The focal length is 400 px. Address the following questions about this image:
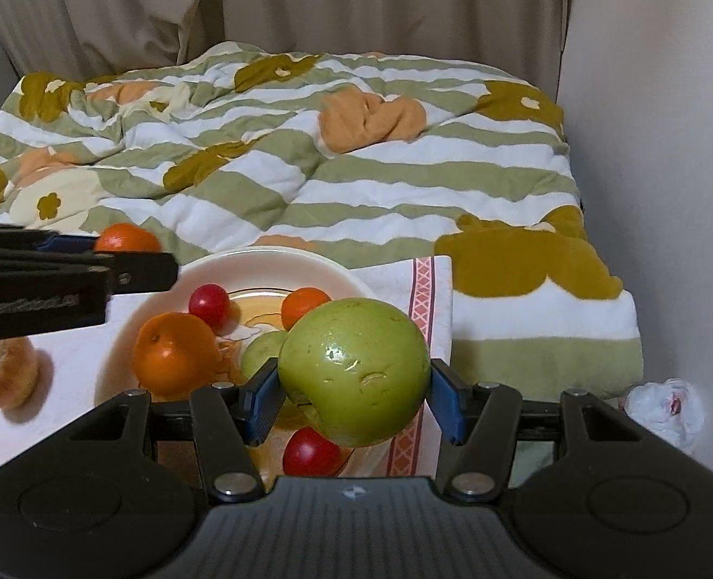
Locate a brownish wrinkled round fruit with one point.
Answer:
(2, 379)

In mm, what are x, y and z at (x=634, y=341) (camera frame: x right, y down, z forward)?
(295, 59, 354)

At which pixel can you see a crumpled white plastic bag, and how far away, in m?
(664, 412), 0.452 m

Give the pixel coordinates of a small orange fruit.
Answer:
[304,306]

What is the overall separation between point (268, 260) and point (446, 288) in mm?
135

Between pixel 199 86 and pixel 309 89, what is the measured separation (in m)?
0.316

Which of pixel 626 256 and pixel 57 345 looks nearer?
pixel 57 345

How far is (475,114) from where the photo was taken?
78.6cm

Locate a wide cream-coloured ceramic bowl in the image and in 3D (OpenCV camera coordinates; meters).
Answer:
[260,265], at (-0.070, -0.018, 0.290)

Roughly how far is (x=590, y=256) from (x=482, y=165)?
0.319 m

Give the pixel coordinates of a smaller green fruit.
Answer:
(263, 352)

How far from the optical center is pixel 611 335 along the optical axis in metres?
0.358

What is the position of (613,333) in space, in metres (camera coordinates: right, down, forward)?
(0.266, 0.049, 0.357)

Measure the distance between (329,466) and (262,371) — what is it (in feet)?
0.350

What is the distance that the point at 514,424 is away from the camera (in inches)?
3.07

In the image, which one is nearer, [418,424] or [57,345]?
[418,424]

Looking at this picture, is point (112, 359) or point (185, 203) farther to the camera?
point (185, 203)

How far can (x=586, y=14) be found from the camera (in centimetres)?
71.7

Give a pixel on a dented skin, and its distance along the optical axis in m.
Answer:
[354, 370], 0.113 m

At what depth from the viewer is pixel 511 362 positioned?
15.07 inches

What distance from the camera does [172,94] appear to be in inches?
36.67

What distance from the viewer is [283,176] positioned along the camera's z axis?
26.24 inches

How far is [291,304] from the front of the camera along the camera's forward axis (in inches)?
10.26
